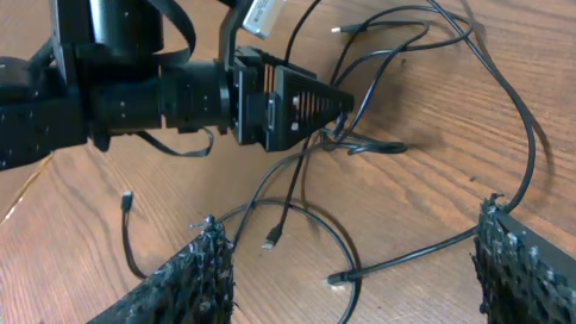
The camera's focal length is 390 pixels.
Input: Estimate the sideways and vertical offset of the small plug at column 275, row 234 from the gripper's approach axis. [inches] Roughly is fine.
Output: Go 3 inches to the left and 8 inches down.
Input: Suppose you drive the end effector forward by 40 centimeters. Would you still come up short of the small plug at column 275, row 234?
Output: no
